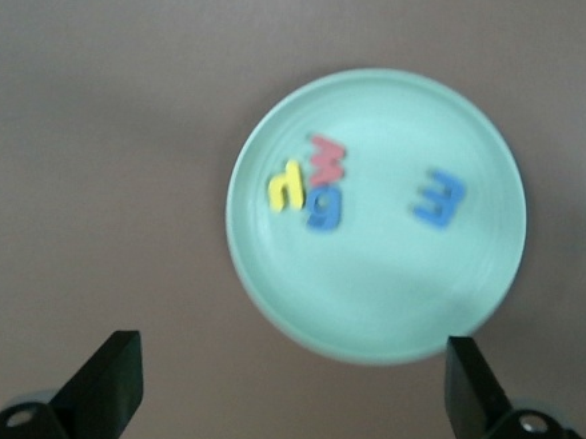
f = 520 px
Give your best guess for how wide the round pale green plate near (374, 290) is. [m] Approx. 0.199 meters.
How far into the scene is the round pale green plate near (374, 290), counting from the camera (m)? Approx. 0.375 meters.
